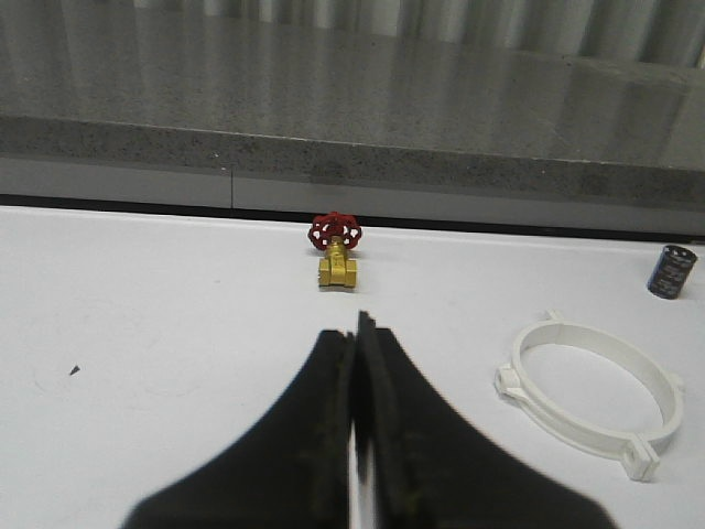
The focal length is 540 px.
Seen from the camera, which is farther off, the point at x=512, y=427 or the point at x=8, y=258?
The point at x=8, y=258
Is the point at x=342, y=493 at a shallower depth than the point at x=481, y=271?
Yes
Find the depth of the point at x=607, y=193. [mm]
600 mm
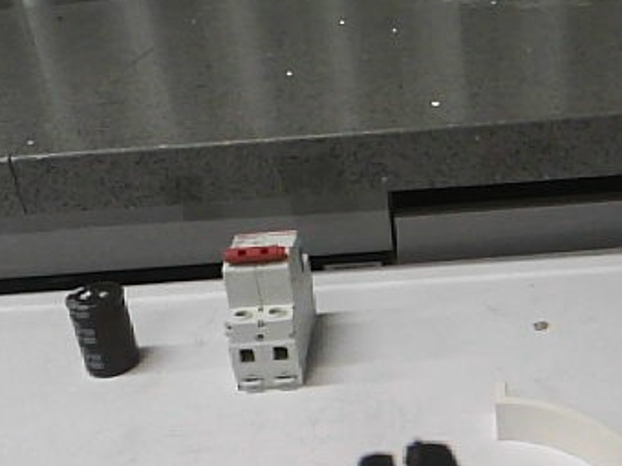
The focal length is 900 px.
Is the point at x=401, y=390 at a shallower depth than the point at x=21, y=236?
Yes
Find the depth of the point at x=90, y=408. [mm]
490 mm
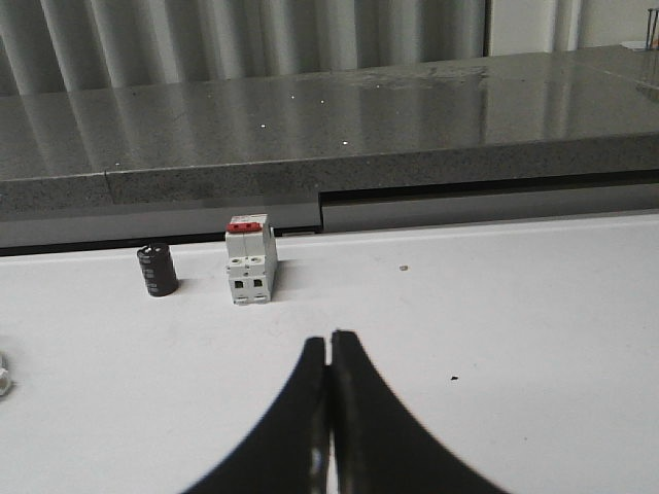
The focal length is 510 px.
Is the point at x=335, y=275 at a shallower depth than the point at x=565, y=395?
No
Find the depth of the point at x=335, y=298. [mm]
474 mm
